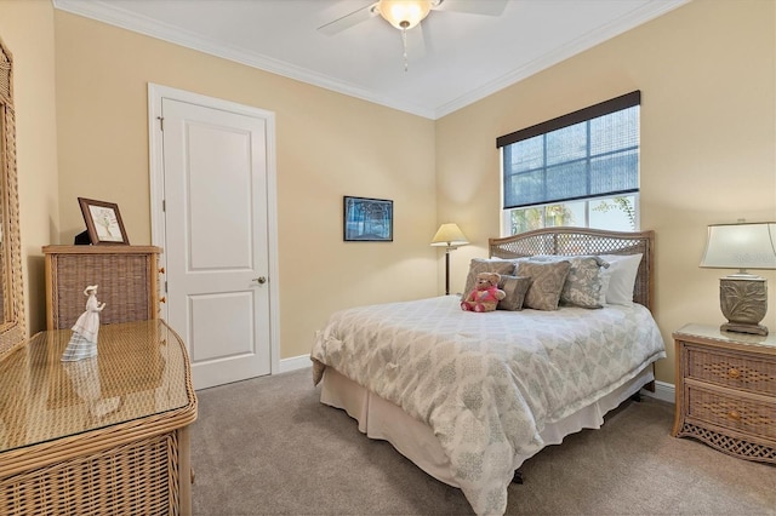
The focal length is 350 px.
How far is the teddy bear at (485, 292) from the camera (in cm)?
250.0
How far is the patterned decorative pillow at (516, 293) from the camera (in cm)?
251.4
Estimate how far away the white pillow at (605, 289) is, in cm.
256.4
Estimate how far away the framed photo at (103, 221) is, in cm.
216.2
